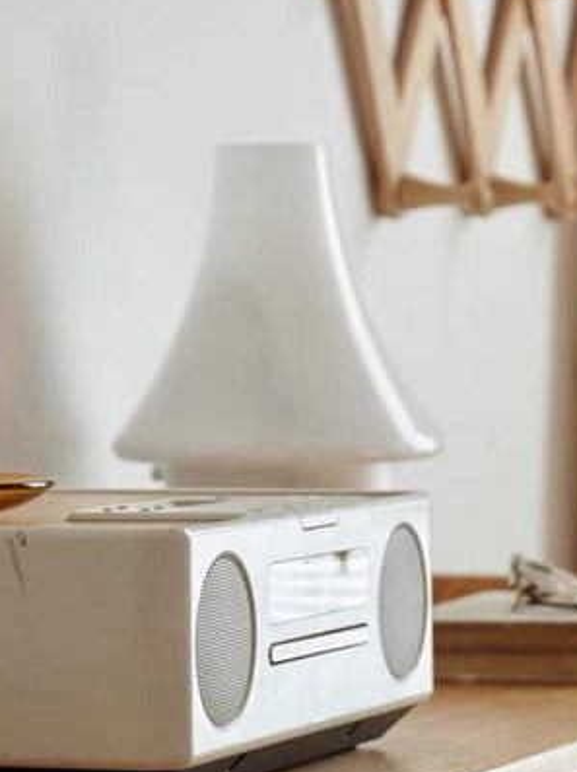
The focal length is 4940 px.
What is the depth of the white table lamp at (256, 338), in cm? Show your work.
Endpoints: (276, 143), (276, 487)
Actual size ≈ 21.5 cm
Size in pixels = 487 - 143 = 344 px
Depth = focal length × actual size / size in pixels = 4940 × 21.5 / 344 = 308.8 cm
